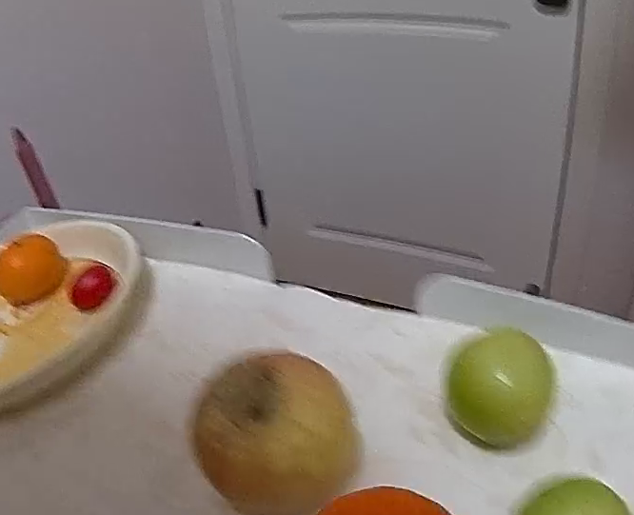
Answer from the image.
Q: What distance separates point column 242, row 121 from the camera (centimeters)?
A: 143.0 centimeters.
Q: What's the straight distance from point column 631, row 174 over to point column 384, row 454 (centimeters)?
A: 99.4 centimeters.
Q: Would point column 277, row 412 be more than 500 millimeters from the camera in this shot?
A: No.
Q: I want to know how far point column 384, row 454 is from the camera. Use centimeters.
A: 26.5 centimeters.
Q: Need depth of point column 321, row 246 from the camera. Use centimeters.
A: 154.2 centimeters.
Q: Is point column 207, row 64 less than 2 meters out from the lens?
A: Yes.
